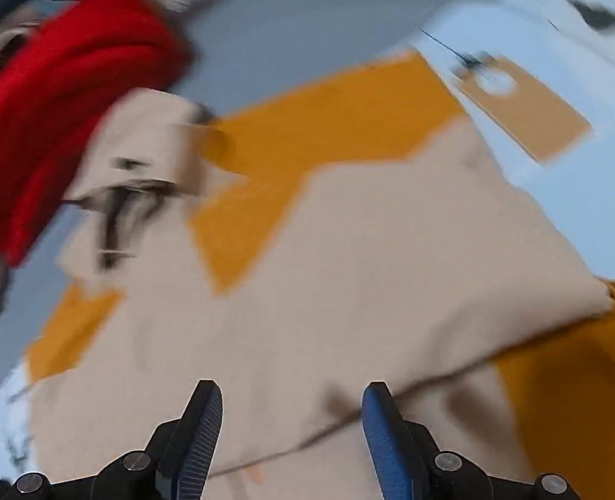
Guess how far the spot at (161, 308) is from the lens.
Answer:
Around 306mm
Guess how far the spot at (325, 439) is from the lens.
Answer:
Around 194mm
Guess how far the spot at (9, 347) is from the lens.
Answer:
Around 535mm
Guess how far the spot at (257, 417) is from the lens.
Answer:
Around 222mm
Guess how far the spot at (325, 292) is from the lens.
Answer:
Around 224mm
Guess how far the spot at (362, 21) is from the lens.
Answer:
Around 365mm
